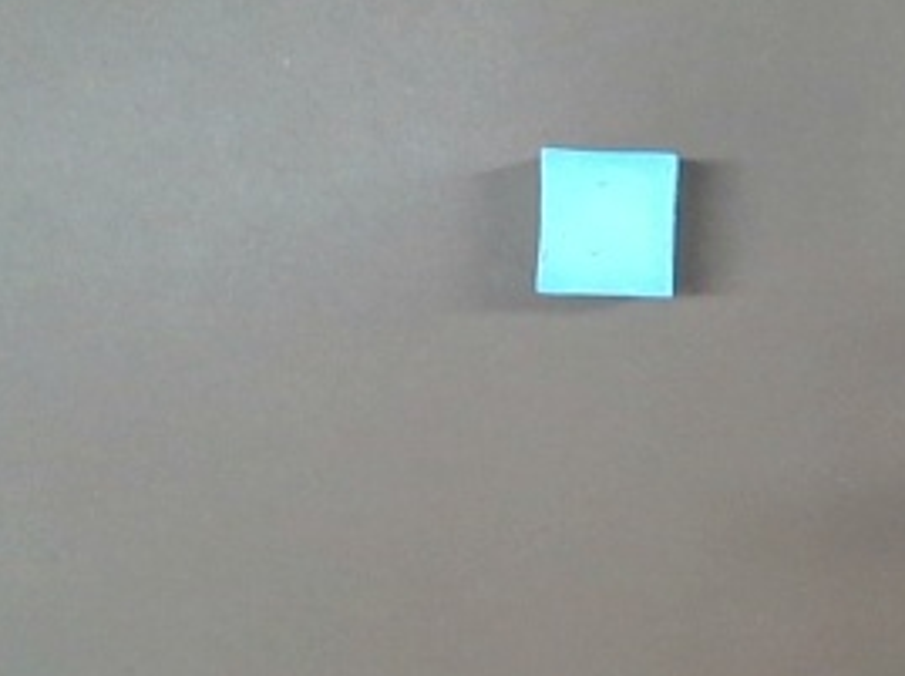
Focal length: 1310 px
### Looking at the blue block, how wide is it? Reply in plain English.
Roughly 5.7 centimeters.

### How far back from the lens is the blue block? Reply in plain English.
About 55.6 centimeters from the camera.

